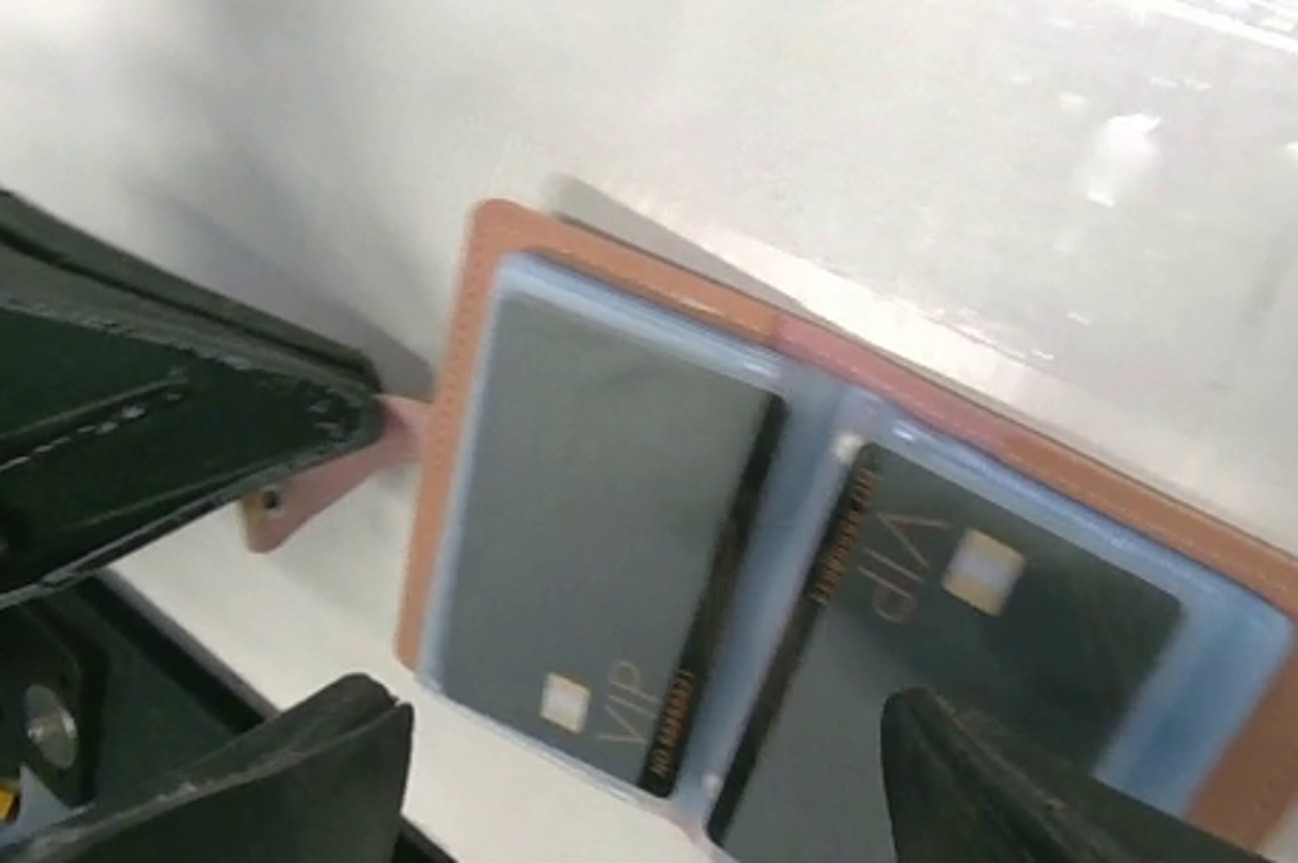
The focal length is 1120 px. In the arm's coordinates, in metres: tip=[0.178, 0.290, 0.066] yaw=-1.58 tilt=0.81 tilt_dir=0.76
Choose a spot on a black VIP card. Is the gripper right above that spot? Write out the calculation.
Black VIP card: pixel (620, 455)
Where the gripper would land: (814, 600)
Gap right in the image ~ -0.038 m
Gap up in the image ~ 0.021 m
Image right, in the arm's axes = (cos(yaw), sin(yaw)) = (cos(-1.58), sin(-1.58)) = (-0.009, -1.000)
Image up, in the arm's axes = (-sin(yaw), cos(yaw)) = (1.000, -0.009)
Move = gap right * image right + gap up * image up = -0.038 * (-0.009, -1.000) + 0.021 * (1.000, -0.009) = (0.021, 0.038) m
Goal = tip + move = (0.178, 0.290) + (0.021, 0.038) = (0.199, 0.328) m
Length of the move = sqrt(0.021**2 + 0.038**2) = 0.043 m
Lined up (within 0.02 m)? 0.043 >= 0.02, so no
